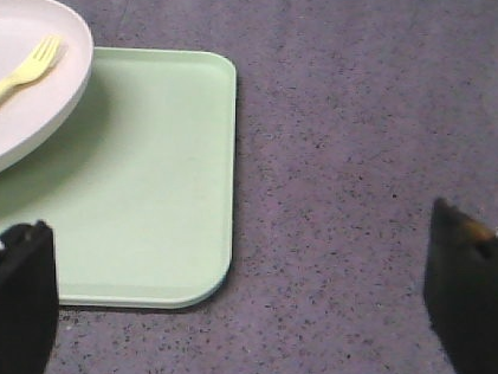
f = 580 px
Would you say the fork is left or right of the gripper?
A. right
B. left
B

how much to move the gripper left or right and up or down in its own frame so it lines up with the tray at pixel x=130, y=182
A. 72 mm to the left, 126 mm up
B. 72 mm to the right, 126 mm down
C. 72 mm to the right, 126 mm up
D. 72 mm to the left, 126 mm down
D

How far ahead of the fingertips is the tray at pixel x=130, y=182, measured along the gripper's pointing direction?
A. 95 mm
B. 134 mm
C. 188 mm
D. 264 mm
D

